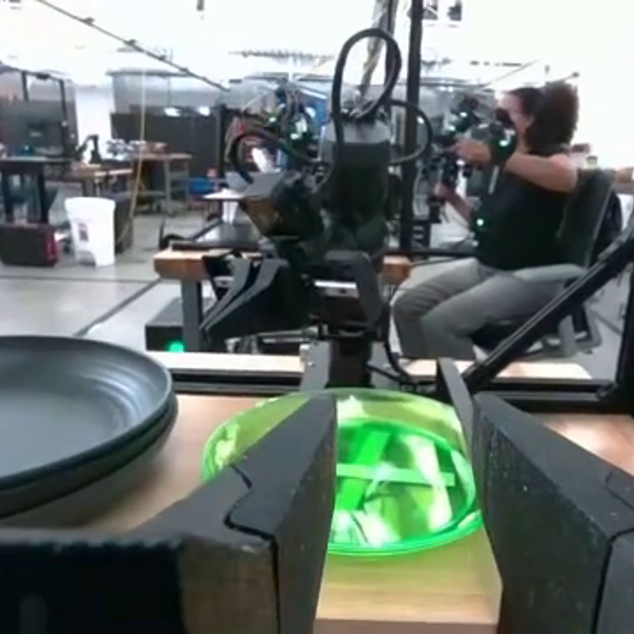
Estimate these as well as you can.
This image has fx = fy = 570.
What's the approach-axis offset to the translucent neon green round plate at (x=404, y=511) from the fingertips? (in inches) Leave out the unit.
5.1
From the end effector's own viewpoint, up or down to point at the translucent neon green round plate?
down
